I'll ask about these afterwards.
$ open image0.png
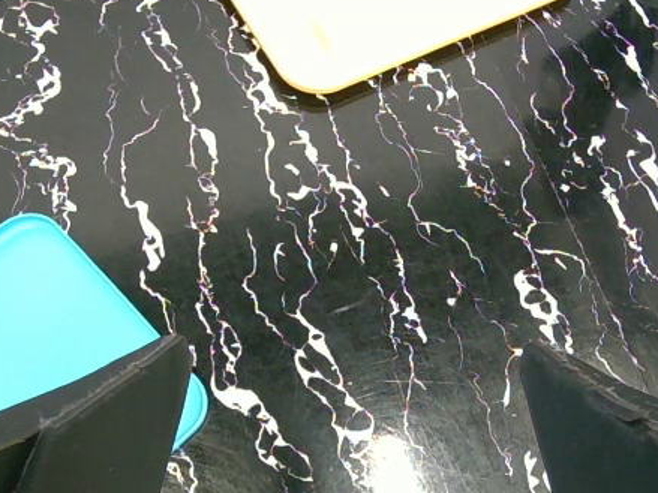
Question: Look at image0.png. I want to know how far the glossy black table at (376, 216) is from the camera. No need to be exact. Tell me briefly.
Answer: Roughly 42 centimeters from the viewpoint.

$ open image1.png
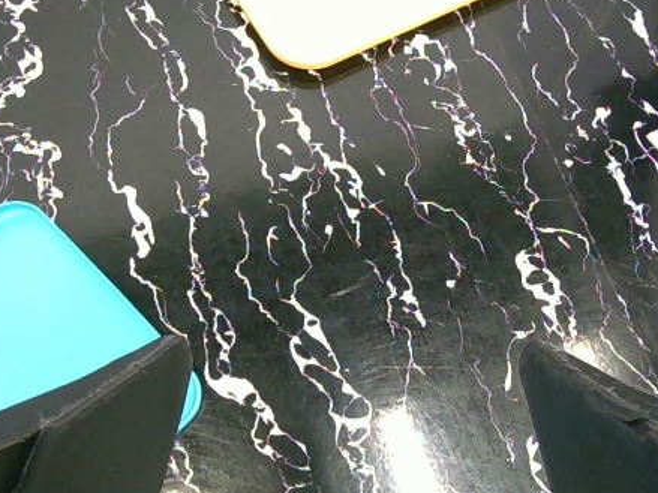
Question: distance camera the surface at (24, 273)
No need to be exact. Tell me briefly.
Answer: I'd estimate 37 centimeters.

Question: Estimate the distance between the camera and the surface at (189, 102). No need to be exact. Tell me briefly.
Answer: I'd estimate 43 centimeters.

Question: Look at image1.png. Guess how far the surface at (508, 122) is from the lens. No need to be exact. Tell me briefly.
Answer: Its depth is about 44 centimeters.

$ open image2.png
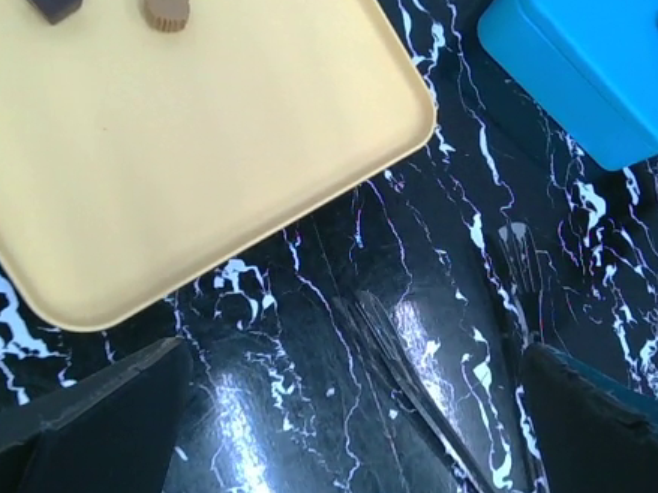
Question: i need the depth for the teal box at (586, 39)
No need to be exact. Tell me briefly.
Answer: Around 44 centimeters.

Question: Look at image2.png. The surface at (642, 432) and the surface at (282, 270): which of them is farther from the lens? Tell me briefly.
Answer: The surface at (282, 270) is further.

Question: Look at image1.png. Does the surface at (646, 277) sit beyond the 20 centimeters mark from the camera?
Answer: yes

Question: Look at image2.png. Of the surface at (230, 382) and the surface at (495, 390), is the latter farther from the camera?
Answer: yes

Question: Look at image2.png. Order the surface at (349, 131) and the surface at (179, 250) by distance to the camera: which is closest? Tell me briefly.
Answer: It's the surface at (179, 250).

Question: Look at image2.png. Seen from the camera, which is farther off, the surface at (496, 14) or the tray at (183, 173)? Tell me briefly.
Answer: It would be the surface at (496, 14).

